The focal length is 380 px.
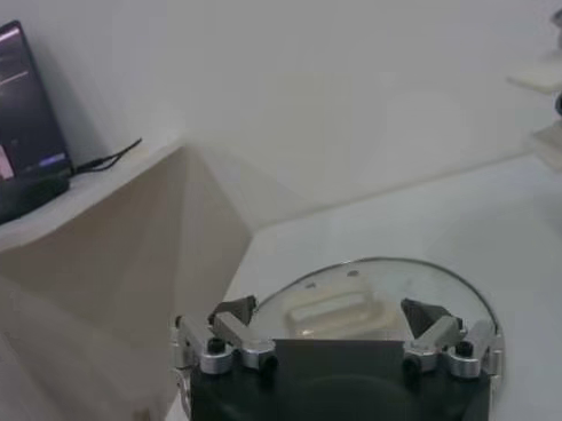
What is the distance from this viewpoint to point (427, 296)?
14.57 inches

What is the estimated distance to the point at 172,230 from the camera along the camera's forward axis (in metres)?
0.746

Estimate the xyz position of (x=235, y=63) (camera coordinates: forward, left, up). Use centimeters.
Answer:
(60.1, 7.1, 23.1)

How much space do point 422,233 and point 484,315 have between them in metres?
0.169

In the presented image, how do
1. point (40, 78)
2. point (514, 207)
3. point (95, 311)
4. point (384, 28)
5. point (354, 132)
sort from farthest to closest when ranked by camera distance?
point (95, 311), point (40, 78), point (354, 132), point (384, 28), point (514, 207)

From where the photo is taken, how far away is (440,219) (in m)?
0.492

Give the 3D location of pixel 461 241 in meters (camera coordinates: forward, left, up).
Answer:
(0.431, -0.216, -0.038)

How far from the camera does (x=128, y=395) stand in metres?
0.972

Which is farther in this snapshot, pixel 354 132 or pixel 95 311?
pixel 95 311

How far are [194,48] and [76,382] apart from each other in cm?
86.8

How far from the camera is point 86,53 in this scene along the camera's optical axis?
643 millimetres

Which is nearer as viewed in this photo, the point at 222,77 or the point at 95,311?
the point at 222,77

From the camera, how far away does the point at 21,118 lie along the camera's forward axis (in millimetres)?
666

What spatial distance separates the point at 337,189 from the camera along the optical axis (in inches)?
25.66

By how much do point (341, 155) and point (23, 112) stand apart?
53.5 cm

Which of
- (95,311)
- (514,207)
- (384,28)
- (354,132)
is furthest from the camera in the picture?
(95,311)

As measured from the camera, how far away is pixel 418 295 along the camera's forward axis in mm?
377

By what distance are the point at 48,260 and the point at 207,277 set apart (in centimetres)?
33.7

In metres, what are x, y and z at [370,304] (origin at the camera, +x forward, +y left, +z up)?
(0.331, -0.080, -0.084)

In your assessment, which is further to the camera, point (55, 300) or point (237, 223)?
point (55, 300)

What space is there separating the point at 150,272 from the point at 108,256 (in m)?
0.090

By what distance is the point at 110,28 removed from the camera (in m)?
0.619

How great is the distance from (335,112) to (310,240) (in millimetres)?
209
